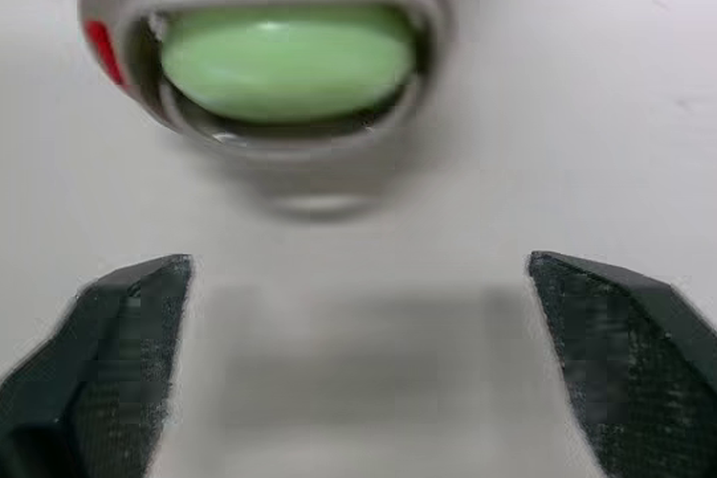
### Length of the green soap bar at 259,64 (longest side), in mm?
44 millimetres

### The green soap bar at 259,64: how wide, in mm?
19 millimetres

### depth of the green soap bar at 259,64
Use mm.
86 millimetres

